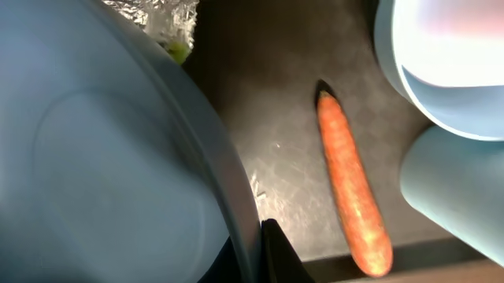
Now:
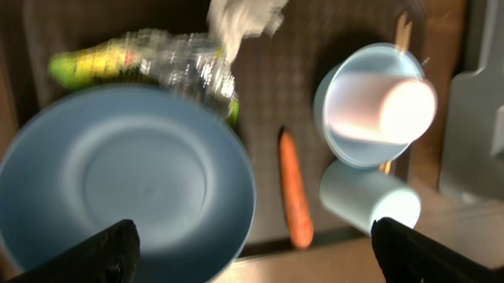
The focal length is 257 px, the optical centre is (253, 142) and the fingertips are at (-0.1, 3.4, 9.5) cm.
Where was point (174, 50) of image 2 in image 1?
out of view
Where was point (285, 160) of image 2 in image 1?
[330, 138]
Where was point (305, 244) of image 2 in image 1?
[380, 272]
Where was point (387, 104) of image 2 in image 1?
out of view
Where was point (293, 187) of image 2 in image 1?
[348, 182]
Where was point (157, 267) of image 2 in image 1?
out of view
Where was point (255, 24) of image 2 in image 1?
out of view
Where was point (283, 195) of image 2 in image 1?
[335, 195]
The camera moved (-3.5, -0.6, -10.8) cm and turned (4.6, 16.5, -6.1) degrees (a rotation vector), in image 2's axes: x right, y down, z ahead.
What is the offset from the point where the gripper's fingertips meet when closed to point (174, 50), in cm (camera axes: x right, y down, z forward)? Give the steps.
Same point in image 1: out of view, so can't triangulate
Depth by eye ≈ 21.0 cm
Right of the camera = (x − centre x) × depth / focal length = (174 − 253) × 21.0 / 257 = -6.5 cm
Down from the camera = (y − centre y) × depth / focal length = (50 − 142) × 21.0 / 257 = -7.5 cm
From the fingertips = (right, down, depth) − fingertips = (-6.5, -7.5, 21.0) − (-0.1, 3.4, 9.5) = (-6.4, -10.9, 11.5) cm
If I closed now, would that point be between the fingertips? no
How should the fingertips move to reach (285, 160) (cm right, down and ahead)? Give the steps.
Same point in image 1: (330, 138)
Lens distortion: small
Without the rotation = (330, 138) rotated by (-4.6, -16.5, 6.1) degrees = (253, 163)
Parallax in x = 253 − 285 = -32 px
Pixels from centre = 253 − 253 = 0 px
Depth = (focal length × move right − pixels from centre × move ahead) / parallax = (257 × (-3.5) − 0 × (-10.8)) / (-32) = (-899.5 − 0) / (-32) = -899.5 / (-32) = 28.1 cm
Right of the camera = (x − centre x) × depth / focal length = (285 − 253) × 28.1 / 257 = 3.5 cm
Down from the camera = (y − centre y) × depth / focal length = (160 − 142) × 28.1 / 257 = 2.0 cm
From the fingertips = (right, down, depth) − fingertips = (3.5, 2.0, 28.1) − (-0.1, 3.4, 9.5) = (3.6, -1.4, 18.6) cm
If I closed now, would that point be between the fingertips? no
